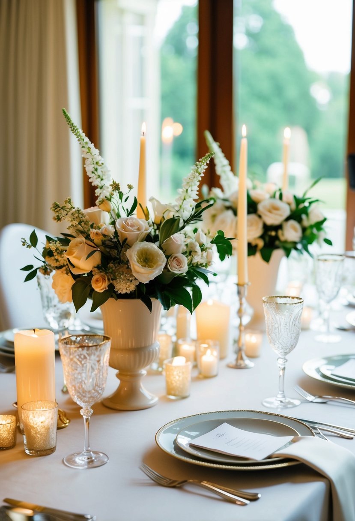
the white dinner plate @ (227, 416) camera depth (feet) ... 5.2
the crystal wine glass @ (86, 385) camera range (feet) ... 4.7
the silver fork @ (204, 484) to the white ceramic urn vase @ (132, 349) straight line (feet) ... 1.3
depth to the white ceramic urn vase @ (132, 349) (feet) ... 5.6
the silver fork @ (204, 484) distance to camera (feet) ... 4.5
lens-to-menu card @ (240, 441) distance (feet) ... 4.8
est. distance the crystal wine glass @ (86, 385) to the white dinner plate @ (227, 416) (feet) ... 1.0
